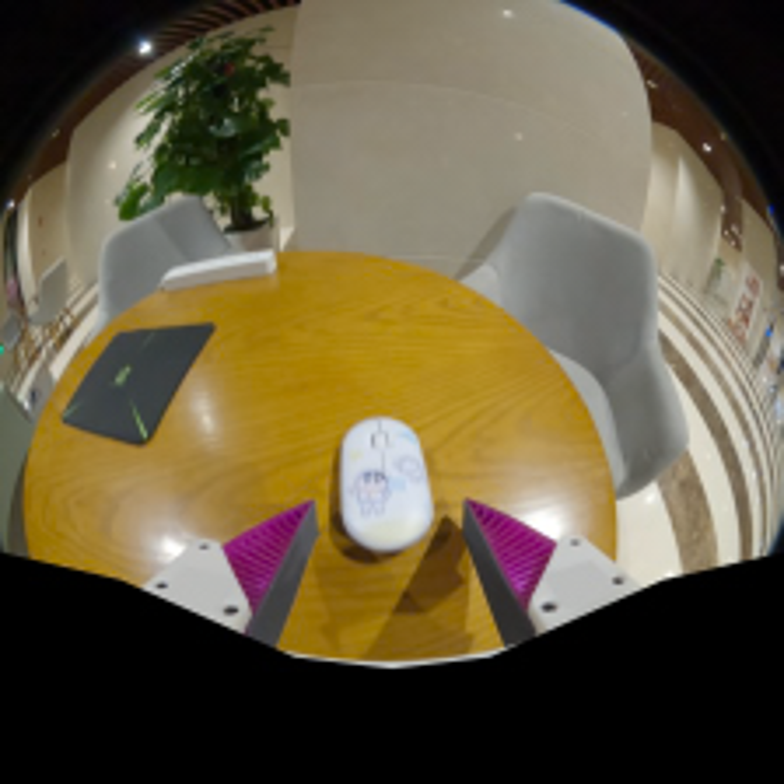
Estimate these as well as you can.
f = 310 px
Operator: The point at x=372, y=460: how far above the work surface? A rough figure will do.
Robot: About 3 cm
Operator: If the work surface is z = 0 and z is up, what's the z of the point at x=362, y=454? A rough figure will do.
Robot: About 3 cm
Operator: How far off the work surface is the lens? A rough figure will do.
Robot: About 21 cm
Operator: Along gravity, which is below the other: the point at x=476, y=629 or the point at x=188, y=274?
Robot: The point at x=476, y=629
